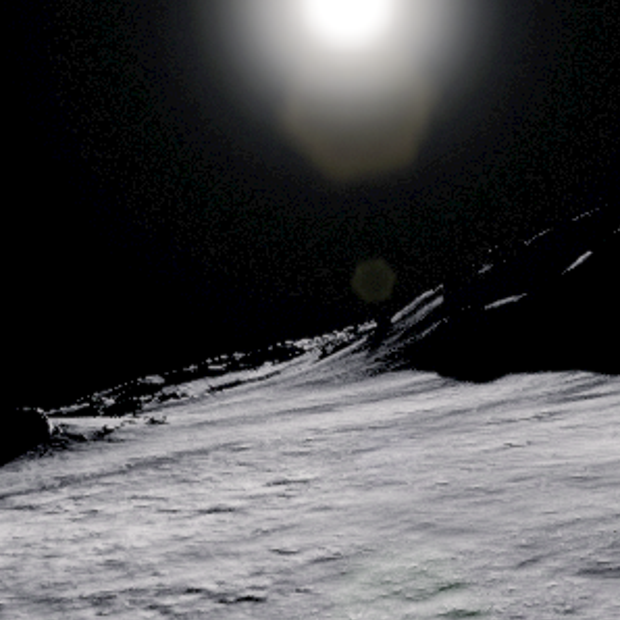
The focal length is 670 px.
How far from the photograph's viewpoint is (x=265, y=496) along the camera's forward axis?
63.9 ft

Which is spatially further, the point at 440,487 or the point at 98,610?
the point at 440,487

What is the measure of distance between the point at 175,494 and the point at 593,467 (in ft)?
45.0

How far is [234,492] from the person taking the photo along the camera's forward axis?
69.1 ft

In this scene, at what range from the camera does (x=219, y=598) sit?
1116cm

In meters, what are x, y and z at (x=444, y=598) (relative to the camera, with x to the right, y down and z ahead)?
(1.97, 4.29, 9.28)

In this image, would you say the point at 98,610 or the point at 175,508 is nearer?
the point at 98,610

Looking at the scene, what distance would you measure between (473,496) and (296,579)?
5335 mm

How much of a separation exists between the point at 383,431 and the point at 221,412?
1201 inches

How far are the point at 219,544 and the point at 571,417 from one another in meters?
14.8

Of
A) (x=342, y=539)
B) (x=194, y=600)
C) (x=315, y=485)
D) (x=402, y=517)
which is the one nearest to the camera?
(x=194, y=600)

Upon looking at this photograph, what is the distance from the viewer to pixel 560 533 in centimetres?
1115

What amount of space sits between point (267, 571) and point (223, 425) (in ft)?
114

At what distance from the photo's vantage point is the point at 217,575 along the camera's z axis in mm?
12486

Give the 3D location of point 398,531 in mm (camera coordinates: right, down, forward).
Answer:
(1835, 4649, 13181)

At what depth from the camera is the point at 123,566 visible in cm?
1439

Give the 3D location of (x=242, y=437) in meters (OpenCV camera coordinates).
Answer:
(-3.55, 7.34, 36.46)

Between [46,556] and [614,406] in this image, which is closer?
[46,556]

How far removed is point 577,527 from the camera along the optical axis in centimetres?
1131

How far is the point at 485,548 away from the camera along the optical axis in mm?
11138

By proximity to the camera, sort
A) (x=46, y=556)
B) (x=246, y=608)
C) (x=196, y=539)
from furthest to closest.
(x=46, y=556)
(x=196, y=539)
(x=246, y=608)

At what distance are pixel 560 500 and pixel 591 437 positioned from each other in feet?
22.6

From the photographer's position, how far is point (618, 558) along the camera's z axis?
9483 mm
